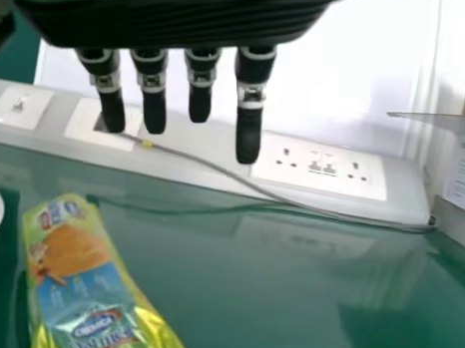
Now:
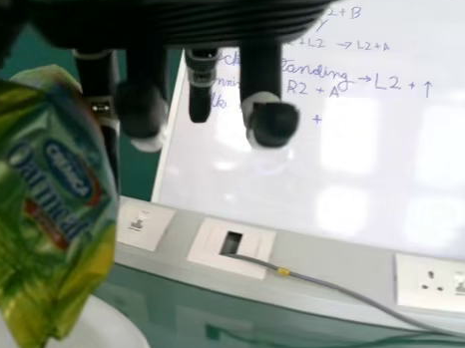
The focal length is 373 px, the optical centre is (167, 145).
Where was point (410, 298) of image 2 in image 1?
[264, 171]
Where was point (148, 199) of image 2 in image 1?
[30, 82]
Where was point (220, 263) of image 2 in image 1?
[93, 138]
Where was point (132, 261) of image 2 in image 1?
[14, 141]
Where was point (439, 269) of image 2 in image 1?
[295, 147]
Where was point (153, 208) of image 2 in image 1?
[33, 91]
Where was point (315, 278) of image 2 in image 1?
[177, 150]
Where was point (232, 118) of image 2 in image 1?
hidden
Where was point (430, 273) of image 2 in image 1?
[286, 150]
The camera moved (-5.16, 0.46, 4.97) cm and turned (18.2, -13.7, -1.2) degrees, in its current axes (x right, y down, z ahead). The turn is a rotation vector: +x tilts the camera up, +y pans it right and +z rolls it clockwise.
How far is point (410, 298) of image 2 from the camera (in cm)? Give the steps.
Same point in image 1: (264, 171)
Lens distortion: too large to triangulate
Depth ≈ 39.3 cm
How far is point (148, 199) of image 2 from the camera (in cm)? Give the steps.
Same point in image 1: (30, 82)
Lens distortion: too large to triangulate
Depth ≈ 63.8 cm
